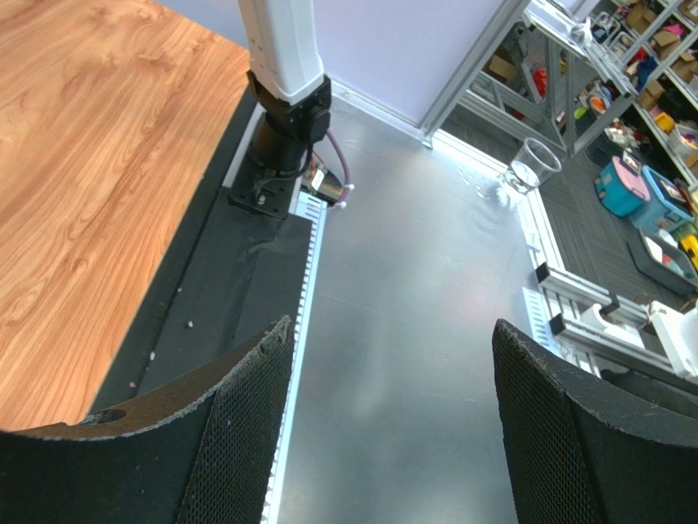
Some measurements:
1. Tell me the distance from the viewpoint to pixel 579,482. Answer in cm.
7.4 cm.
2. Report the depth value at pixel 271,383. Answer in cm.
12.1 cm.
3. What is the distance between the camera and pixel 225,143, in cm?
62.2 cm.
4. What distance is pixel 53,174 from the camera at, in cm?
47.8 cm.
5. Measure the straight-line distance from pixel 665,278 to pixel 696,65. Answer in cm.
235.9 cm.
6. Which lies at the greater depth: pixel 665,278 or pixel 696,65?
Pixel 696,65.
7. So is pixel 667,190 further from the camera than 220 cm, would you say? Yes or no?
Yes.
